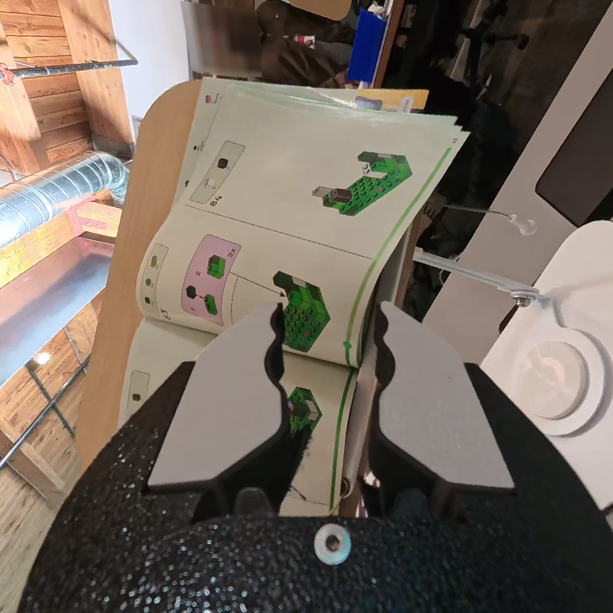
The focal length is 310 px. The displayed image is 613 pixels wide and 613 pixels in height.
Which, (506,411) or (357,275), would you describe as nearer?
(506,411)

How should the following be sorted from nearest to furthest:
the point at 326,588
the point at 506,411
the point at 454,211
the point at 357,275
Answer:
the point at 326,588
the point at 506,411
the point at 357,275
the point at 454,211

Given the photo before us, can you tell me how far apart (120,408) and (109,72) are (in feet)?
13.56

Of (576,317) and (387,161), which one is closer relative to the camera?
(387,161)

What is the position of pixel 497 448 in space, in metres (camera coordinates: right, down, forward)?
(0.042, 0.031, 0.064)

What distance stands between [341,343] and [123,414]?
185 mm

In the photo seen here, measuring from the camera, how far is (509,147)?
5.046 feet

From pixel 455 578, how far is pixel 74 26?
439.1 centimetres

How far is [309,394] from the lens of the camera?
0.19 meters

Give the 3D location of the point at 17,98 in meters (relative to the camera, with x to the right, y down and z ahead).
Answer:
(-1.910, -1.381, 2.355)

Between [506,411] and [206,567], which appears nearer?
[206,567]

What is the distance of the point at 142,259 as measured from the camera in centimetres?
26.2

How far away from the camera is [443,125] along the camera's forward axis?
0.18 metres

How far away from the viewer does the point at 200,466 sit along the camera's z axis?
64mm

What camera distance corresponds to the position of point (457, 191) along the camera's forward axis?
1726mm

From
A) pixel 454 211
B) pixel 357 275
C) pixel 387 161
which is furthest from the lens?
pixel 454 211

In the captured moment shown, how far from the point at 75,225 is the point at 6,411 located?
1974 millimetres

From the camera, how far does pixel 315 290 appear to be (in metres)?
0.17

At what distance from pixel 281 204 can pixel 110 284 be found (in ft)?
0.54

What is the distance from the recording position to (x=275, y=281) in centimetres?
18.7

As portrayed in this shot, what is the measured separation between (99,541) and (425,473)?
6.0 centimetres

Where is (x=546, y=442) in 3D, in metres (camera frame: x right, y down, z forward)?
(0.054, 0.031, 0.064)

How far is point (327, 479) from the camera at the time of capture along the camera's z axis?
18.0 centimetres
